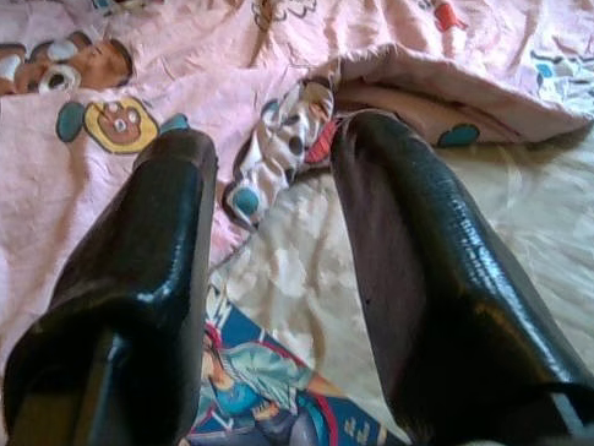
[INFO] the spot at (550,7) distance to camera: 84 centimeters
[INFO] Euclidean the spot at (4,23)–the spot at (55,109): 22 centimeters
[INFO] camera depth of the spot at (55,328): 7 centimeters
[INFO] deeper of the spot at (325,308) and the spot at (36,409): The spot at (325,308)
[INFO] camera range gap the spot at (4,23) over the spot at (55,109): 11 centimeters
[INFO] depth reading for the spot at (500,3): 84 centimeters
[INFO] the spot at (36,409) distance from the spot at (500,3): 95 centimeters
